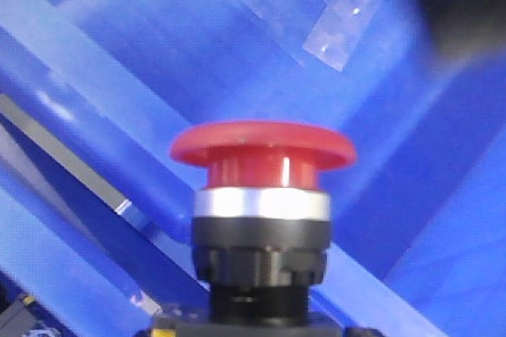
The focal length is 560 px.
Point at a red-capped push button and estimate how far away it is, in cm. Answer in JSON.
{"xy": [249, 153], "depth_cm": 10.0}
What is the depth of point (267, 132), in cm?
9.7
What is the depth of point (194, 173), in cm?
16.9
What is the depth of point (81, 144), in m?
0.19
